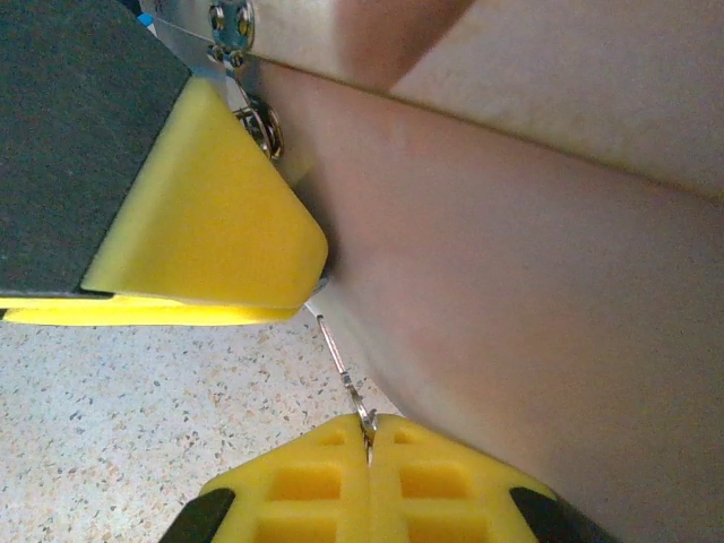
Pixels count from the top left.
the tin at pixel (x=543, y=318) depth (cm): 5.0
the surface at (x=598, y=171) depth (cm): 3.8
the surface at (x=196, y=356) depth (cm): 22.8
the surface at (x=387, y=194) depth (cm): 6.7
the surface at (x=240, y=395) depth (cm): 20.9
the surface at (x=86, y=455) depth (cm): 21.1
